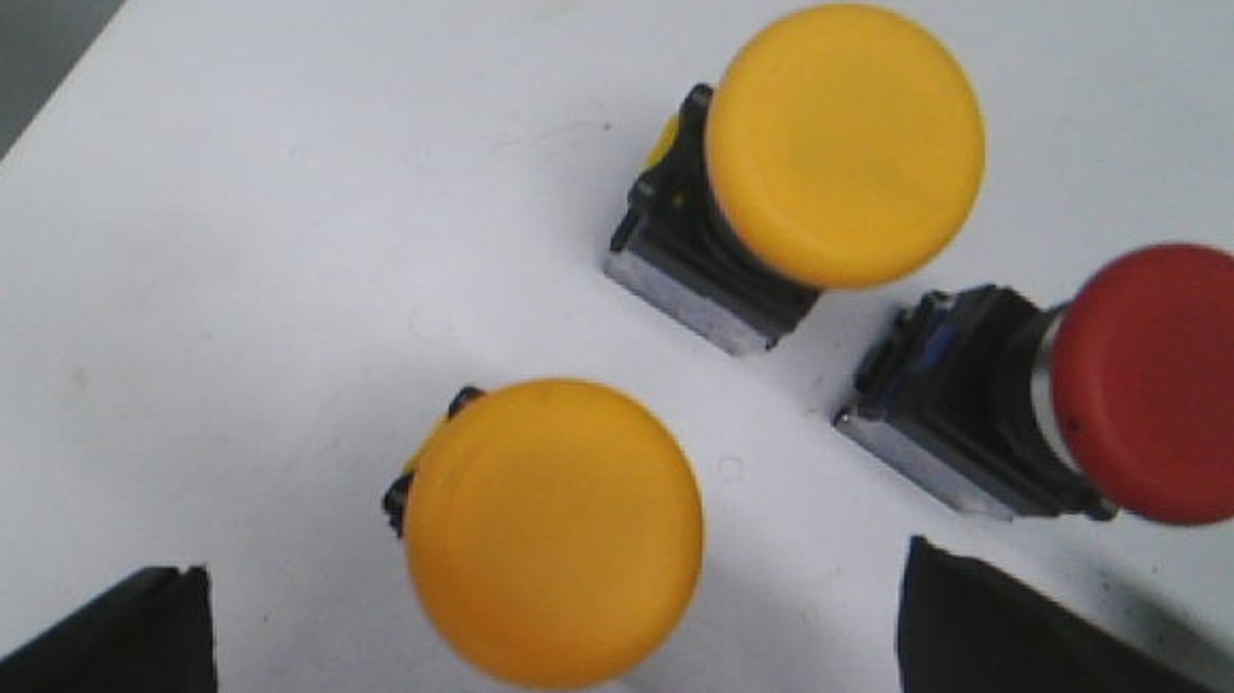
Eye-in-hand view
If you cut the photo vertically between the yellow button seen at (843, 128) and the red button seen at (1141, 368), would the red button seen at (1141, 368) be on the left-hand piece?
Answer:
No
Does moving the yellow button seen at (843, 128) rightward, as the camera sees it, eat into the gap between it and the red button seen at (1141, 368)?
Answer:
Yes
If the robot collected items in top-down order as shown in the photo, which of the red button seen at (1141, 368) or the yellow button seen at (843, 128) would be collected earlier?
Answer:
The yellow button
